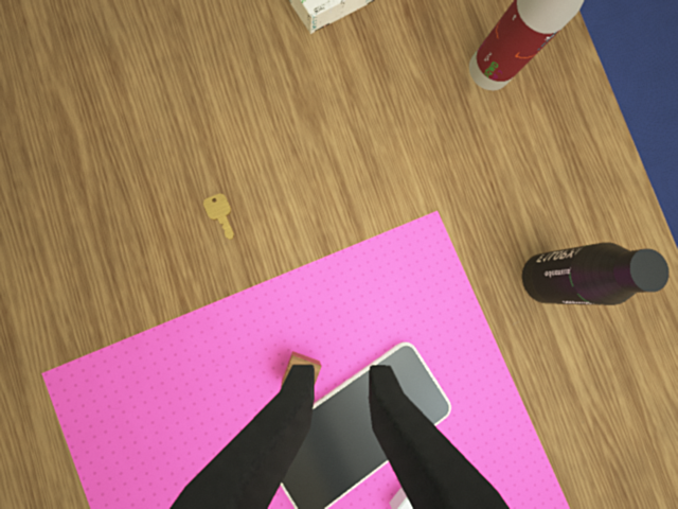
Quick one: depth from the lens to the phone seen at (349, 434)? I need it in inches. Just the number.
12.0

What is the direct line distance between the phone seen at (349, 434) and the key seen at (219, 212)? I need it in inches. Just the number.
8.6

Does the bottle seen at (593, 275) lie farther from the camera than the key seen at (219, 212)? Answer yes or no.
no

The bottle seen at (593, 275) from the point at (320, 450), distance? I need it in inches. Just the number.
10.0

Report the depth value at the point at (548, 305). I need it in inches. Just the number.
13.7

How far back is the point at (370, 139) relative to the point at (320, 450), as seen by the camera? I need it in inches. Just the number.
1.8

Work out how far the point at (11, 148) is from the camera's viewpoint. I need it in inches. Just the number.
12.1

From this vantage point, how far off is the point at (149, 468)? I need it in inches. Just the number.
11.5

